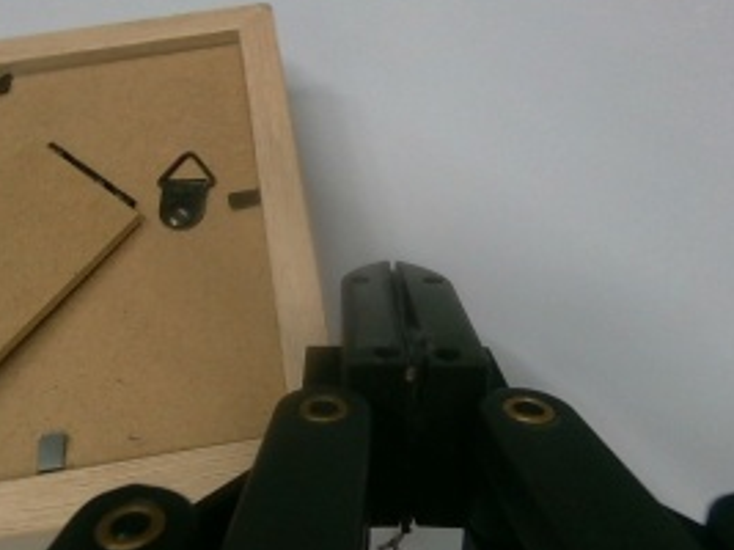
Between the spot at <37, 463> and the spot at <182, 89>, the greater distance from the camera belongs to the spot at <182, 89>.
The camera's distance to the spot at <419, 466> comes out to 7.6 centimeters.
distance from the spot at <210, 394> to the spot at <655, 111> is roughly 14.9 centimeters
Seen from the camera, the spot at <562, 284> lies at a depth of 14.8 centimeters.
The spot at <210, 394> sits 11.0 centimeters from the camera.
The depth at the spot at <655, 111> is 17.8 centimeters.
